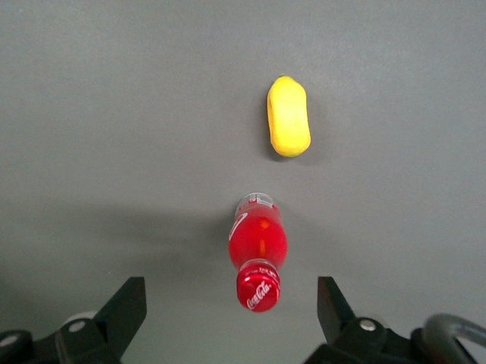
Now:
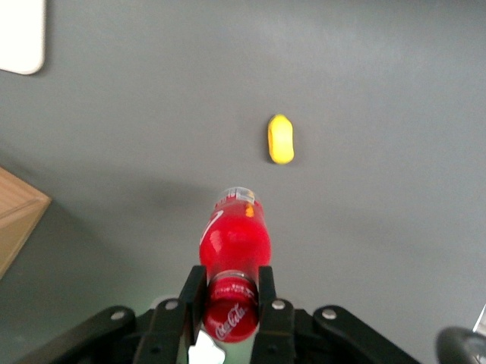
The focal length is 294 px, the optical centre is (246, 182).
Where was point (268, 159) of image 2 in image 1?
[271, 152]
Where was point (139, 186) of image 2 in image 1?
[73, 203]
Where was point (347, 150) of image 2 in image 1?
[396, 134]
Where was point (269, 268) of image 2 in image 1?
on the gripper
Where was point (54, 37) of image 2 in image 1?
out of view
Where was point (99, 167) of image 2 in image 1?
[10, 175]
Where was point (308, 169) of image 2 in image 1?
[336, 167]
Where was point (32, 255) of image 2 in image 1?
out of view
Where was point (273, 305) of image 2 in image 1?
on the gripper
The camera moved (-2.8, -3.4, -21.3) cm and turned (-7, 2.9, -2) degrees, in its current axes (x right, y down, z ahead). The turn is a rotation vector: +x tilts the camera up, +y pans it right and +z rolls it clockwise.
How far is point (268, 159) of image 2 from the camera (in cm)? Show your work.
In image 1: (271, 152)
Lens distortion: small
Corrected for the turn = (271, 152) rotated by (7, -2.9, 2) degrees = (258, 116)
Disparity in y = 116 − 159 = -43 px
Pixels from centre = 116 − 182 = -66 px
Depth = (focal length × move down − pixels from centre × move ahead) / disparity = (294 × (-3.4) − (-66) × (-21.3)) / (-43) = (-999.6 − 1405.8) / (-43) = -2405.4 / (-43) = 55.9 cm
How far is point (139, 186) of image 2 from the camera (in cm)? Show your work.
In image 1: (73, 203)
Lens distortion: small
Corrected for the turn = (73, 203) rotated by (7, -2.9, 2) degrees = (52, 161)
Disparity in x = 52 − 139 = -87 px
Pixels from centre = 52 − 246 = -194 px
Depth = (focal length × move right − pixels from centre × move ahead) / disparity = (294 × (-2.8) − (-194) × (-21.3)) / (-87) = (-823.2 − 4132.2) / (-87) = -4955.4 / (-87) = 57.0 cm
